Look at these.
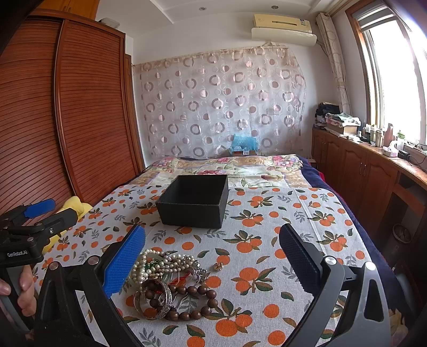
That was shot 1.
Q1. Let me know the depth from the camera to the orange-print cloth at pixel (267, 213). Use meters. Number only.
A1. 0.33

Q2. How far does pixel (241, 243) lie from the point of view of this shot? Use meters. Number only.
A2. 0.26

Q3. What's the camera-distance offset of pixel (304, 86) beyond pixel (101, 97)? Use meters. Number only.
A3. 0.76

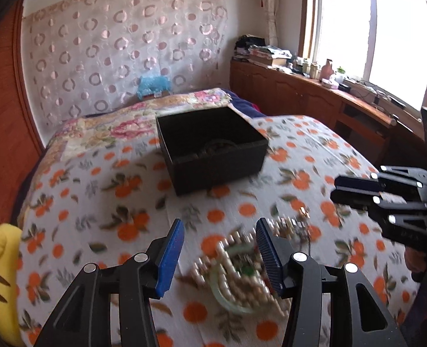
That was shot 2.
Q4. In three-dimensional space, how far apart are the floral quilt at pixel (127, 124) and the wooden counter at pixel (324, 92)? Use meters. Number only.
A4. 1.41

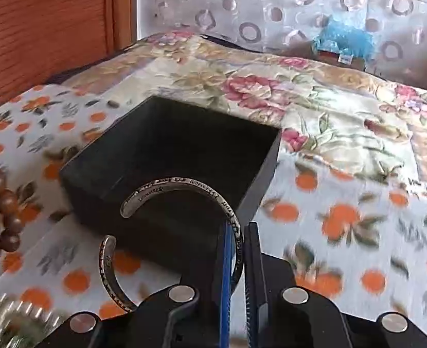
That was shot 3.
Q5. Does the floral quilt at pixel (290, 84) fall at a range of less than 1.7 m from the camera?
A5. Yes

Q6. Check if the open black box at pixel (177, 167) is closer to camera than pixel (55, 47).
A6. Yes

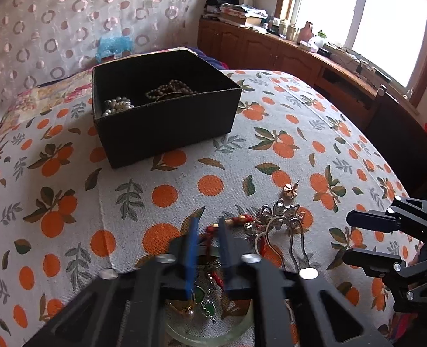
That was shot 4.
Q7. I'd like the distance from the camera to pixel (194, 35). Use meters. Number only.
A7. 1.73

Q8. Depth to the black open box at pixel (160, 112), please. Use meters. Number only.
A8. 0.13

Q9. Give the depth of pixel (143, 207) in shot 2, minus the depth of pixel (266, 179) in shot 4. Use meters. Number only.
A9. 0.04

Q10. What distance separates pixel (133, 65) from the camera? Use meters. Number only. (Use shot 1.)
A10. 1.82

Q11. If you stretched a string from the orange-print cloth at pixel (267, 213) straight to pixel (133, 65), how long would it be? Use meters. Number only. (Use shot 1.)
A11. 2.70

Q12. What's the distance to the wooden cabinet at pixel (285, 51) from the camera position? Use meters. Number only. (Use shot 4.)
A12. 1.10

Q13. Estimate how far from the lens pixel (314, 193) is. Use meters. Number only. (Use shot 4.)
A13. 0.17

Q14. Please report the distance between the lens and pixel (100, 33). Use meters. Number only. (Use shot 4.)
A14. 1.18

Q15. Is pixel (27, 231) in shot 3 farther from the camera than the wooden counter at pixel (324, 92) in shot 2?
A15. No

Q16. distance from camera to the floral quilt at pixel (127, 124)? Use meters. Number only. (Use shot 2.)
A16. 1.02

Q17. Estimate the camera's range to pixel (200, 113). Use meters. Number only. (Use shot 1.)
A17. 2.04

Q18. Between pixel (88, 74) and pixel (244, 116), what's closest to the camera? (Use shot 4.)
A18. pixel (244, 116)

